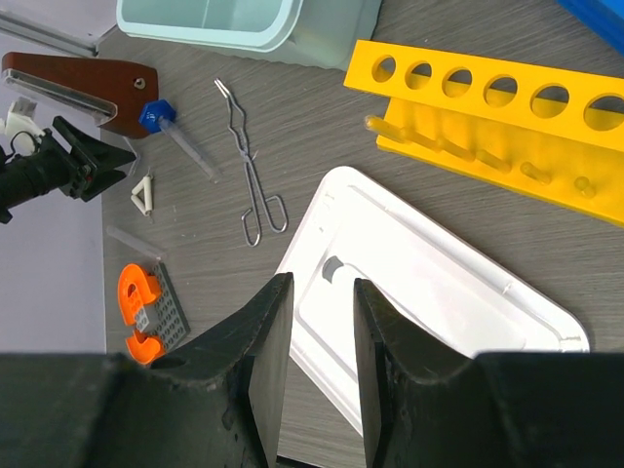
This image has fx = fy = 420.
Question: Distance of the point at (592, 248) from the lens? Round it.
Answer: 0.31 meters

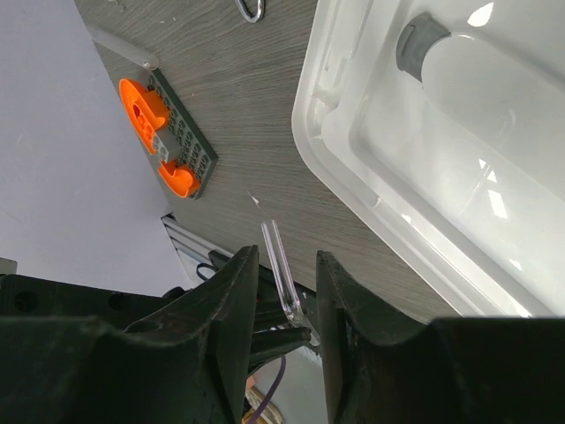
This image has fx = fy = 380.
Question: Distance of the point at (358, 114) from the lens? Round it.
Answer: 0.23 meters

